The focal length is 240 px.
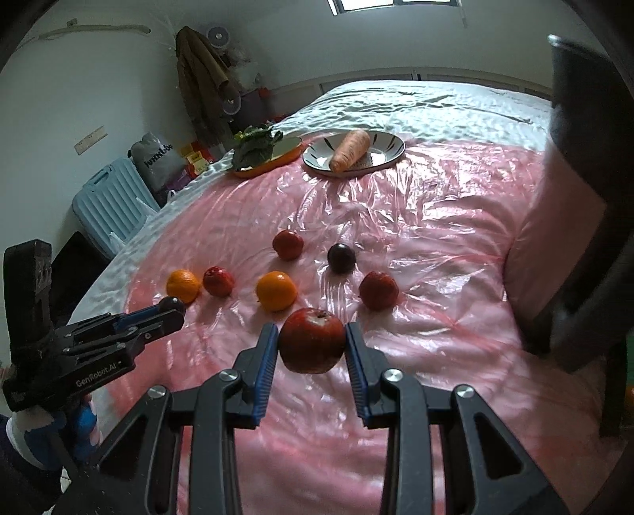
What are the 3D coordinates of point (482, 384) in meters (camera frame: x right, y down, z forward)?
(0.122, 0.084, 0.125)

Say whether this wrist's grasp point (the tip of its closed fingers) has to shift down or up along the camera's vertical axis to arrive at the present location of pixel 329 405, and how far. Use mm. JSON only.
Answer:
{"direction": "down", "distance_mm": 59}

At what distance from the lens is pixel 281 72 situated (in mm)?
1610

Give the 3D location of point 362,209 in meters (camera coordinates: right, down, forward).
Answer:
(0.062, -0.067, 0.283)

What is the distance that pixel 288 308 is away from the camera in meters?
0.23

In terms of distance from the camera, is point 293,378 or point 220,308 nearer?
point 293,378

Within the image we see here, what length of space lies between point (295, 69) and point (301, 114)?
132.3 centimetres

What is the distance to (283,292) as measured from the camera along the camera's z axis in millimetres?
221

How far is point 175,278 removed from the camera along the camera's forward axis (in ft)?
0.88

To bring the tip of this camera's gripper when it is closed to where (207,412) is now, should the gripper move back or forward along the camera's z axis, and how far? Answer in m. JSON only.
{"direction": "back", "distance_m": 0.072}

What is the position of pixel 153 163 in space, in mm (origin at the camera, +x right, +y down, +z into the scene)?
(-968, -631, 1176)

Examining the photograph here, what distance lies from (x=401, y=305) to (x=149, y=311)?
22.2 cm

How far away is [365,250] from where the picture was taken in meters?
0.24

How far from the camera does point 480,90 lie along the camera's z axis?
65.8cm

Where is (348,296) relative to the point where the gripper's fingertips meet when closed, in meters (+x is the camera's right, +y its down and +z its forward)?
(0.033, -0.009, 0.082)

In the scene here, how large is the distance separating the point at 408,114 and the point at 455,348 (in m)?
0.61

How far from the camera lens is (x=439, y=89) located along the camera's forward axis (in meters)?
0.72

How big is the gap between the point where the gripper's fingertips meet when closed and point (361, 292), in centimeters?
8.3

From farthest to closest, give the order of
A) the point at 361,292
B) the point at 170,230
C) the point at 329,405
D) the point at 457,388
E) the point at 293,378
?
the point at 170,230
the point at 361,292
the point at 293,378
the point at 329,405
the point at 457,388

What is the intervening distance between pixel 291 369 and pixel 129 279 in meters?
0.39

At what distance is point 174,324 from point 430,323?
8.17 inches

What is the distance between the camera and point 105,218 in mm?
970

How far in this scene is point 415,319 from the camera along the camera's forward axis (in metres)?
0.18

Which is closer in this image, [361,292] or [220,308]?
[361,292]

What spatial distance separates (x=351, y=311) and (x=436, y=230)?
5.01 inches

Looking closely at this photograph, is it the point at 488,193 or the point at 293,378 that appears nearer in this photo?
the point at 293,378

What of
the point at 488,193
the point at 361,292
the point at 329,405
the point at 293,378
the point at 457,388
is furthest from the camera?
the point at 488,193
